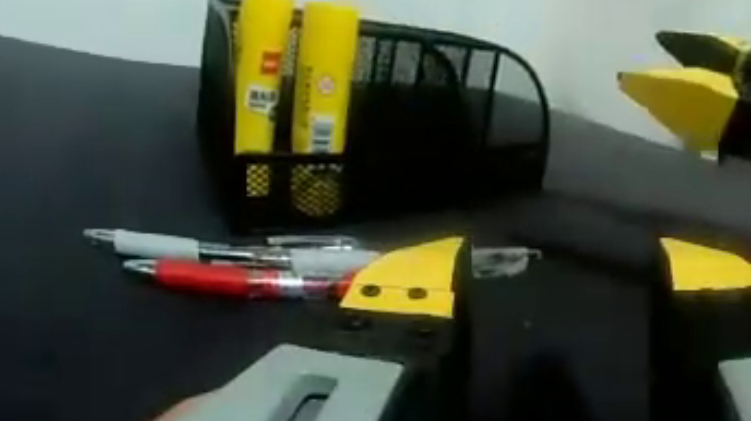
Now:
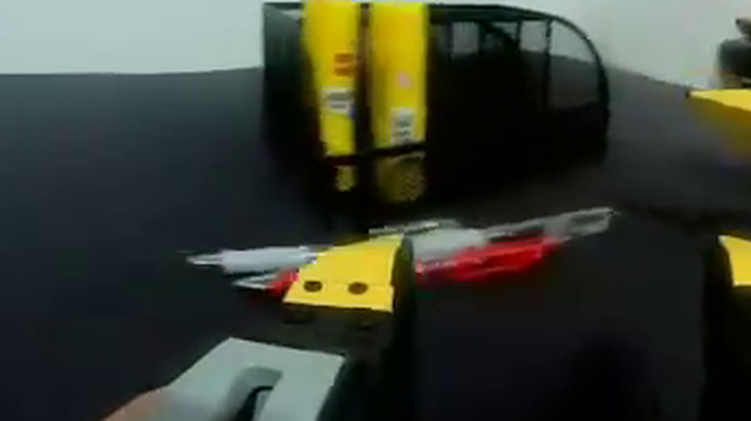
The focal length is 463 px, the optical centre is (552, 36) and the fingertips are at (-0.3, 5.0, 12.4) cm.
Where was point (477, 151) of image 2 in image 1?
[401, 172]
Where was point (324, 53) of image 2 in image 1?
[252, 49]
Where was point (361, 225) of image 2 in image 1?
[260, 232]
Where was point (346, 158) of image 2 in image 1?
[260, 160]
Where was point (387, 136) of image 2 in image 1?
[305, 143]
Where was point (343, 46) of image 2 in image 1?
[273, 44]
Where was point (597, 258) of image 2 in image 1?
[520, 296]
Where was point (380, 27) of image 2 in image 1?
[312, 28]
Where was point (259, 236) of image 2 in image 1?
[162, 226]
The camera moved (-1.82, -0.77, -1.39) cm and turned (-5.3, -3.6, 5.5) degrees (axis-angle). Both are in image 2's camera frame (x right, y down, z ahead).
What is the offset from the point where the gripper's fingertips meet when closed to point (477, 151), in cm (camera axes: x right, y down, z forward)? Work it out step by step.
In image 1: (401, 172)
Lens distortion: too large to triangulate
Estimated depth ≈ 27.8 cm
Right of the camera ≈ -4.7 cm
Down from the camera ≈ 7.1 cm
Offset = (right, down, depth) - fingertips = (-4.7, 7.1, 27.8) - (-0.3, 5.0, 12.4) = (-4.4, 2.1, 15.4) cm
Between the fingers? no
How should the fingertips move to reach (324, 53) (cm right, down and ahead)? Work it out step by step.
In image 1: (252, 49)
Lens distortion: too large to triangulate
Estimated depth ≈ 21.7 cm
Right of the camera ≈ -11.7 cm
Down from the camera ≈ 0.8 cm
Offset = (right, down, depth) - fingertips = (-11.7, 0.8, 21.7) - (-0.3, 5.0, 12.4) = (-11.4, -4.2, 9.3) cm
Between the fingers? no
